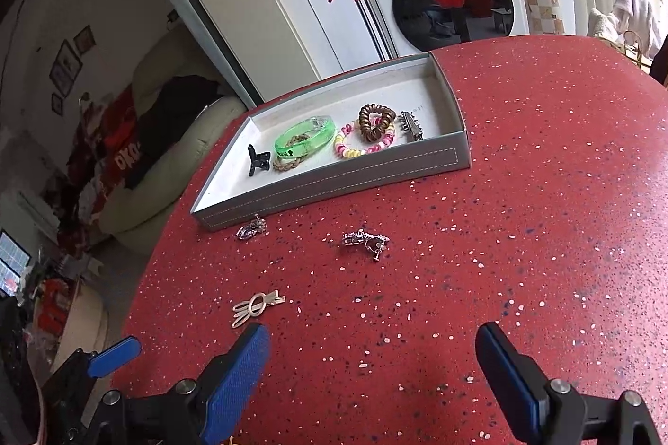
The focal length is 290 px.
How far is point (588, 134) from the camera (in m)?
0.20
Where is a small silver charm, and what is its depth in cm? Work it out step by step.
Pixel: (374, 244)
Edges: (349, 232), (383, 250)
Size in the image = √((383 - 349)² + (250 - 232)²) = 38 px
True size ≈ 2.6 cm
Depth = focal length · true size / size in the image = 290 · 2.6 / 38 = 19.8 cm
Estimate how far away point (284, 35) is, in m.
0.77
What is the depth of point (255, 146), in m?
0.39
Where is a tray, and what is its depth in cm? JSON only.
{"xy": [414, 84], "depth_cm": 33.2}
